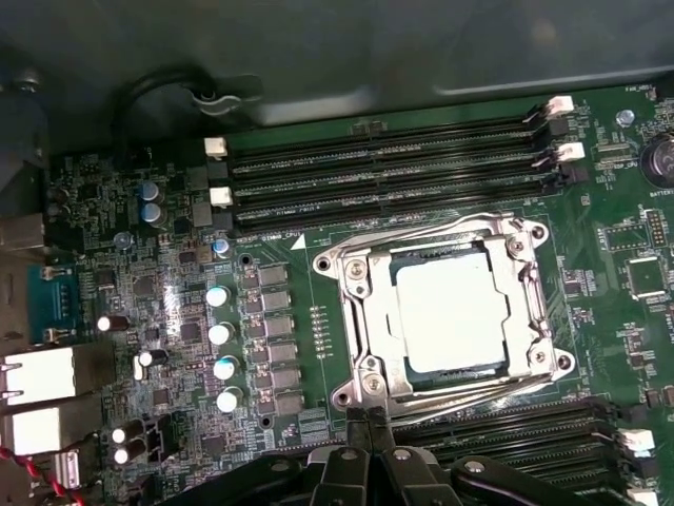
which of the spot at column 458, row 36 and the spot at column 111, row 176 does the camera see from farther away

spot at column 111, row 176

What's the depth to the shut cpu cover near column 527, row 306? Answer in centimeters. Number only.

17.2

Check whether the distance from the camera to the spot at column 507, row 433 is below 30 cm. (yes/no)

yes

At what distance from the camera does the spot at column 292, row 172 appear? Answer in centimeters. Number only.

17.7

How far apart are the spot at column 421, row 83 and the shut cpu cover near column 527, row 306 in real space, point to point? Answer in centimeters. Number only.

10.1

